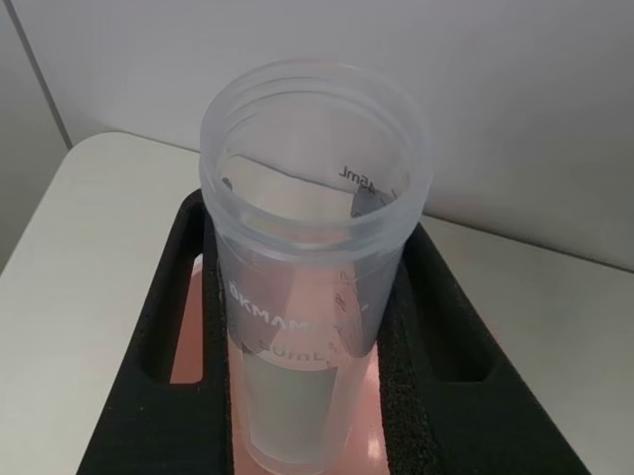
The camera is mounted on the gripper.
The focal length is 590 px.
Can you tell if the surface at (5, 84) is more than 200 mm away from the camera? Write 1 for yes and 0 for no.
1

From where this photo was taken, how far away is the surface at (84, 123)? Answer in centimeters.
33.5 cm

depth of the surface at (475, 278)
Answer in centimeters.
32.7 cm

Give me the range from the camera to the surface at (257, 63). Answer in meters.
0.258 m

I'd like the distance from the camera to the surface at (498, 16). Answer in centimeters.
21.1 cm

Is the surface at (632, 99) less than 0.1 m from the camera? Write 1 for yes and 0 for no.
0

